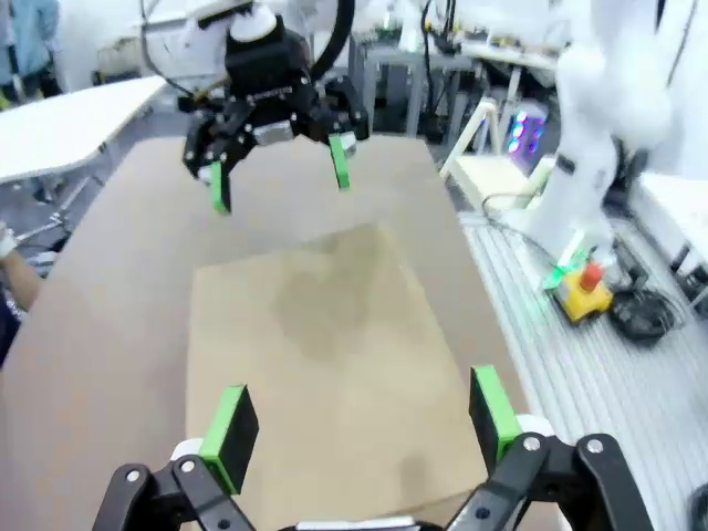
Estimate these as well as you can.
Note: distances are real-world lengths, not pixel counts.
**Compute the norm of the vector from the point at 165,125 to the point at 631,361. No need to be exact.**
About 3.13m

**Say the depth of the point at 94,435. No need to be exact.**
About 0.30m

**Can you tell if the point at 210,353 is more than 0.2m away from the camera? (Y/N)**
Y

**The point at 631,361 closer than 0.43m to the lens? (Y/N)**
N

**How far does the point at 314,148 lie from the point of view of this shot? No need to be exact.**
About 0.72m

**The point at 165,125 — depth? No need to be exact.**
About 2.69m

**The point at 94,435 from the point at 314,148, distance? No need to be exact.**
About 0.60m

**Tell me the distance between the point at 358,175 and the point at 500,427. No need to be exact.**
About 0.59m

